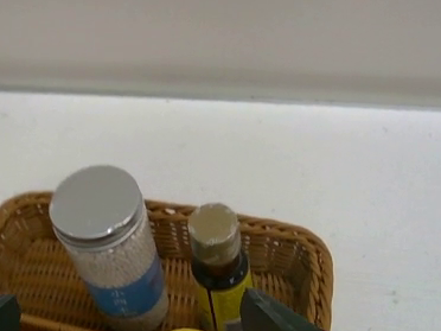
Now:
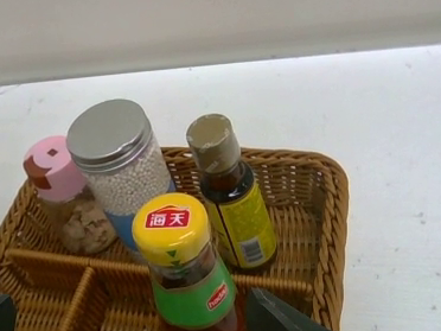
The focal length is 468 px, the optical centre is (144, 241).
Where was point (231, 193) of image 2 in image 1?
[226, 282]
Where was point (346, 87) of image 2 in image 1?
[325, 144]
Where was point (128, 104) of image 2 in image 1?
[119, 175]
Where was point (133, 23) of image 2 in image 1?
[111, 44]
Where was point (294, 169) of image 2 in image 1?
[278, 240]
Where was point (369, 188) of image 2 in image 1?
[345, 258]
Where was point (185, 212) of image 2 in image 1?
out of view
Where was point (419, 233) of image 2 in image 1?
[391, 312]
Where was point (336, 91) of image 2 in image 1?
[314, 147]
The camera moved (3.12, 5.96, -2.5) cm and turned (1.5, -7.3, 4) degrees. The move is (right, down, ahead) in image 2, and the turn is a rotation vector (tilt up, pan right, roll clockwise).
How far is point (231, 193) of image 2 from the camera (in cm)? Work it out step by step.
In image 1: (226, 282)
Lens distortion: small
Corrected for the turn = (226, 282) rotated by (-1.5, 7.3, -4) degrees = (293, 288)
Disparity in y = 288 − 193 = 95 px
Pixels from centre = 288 − 241 = 47 px
Depth = (focal length × move down − pixels from centre × move ahead) / disparity = (468 × 5.96 − 47 × (-2.5)) / 95 = (2789.28 − (-117.5)) / 95 = 2906.78 / 95 = 30.6 cm
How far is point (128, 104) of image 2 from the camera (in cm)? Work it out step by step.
In image 1: (119, 175)
Lens distortion: small
Corrected for the turn = (119, 175) rotated by (-1.5, 7.3, -4) degrees = (175, 187)
Disparity in y = 187 − 104 = 83 px
Pixels from centre = 187 − 241 = -54 px
Depth = (focal length × move down − pixels from centre × move ahead) / disparity = (468 × 5.96 − (-54) × (-2.5)) / 83 = (2789.28 − 135) / 83 = 2654.28 / 83 = 32.0 cm
